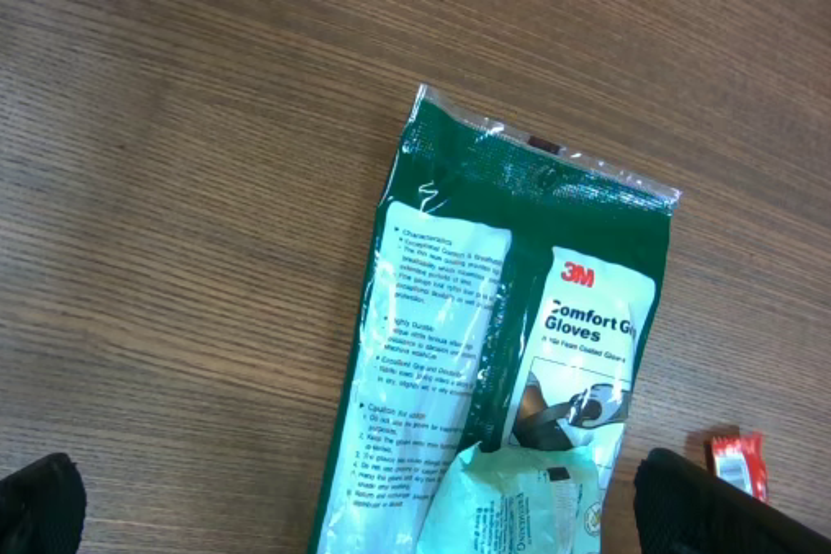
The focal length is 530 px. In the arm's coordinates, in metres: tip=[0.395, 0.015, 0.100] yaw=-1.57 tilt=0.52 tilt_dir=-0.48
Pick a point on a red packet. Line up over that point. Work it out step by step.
Red packet: pixel (740, 466)
Going straight down, the gripper lands at: (285, 384)
Gap right in the image ≈ 0.226 m
Gap up in the image ≈ -0.049 m
Image right, in the arm's axes = (cos(yaw), sin(yaw)) = (cos(-1.57), sin(-1.57)) = (0.001, -1.000)
Image up, in the arm's axes = (-sin(yaw), cos(yaw)) = (1.000, 0.001)
Move = gap right · image right + gap up · image up = 0.226 · (0.001, -1.000) + (-0.049) · (1.000, 0.001) = (-0.049, -0.226) m
New position = tip + move = (0.395, 0.015) + (-0.049, -0.226) = (0.346, -0.211) m
Length of the move = √((-0.049)² + (-0.226)²) = 0.231 m
Lined up already (within 0.02 m)? 0.231 ≥ 0.02, so no
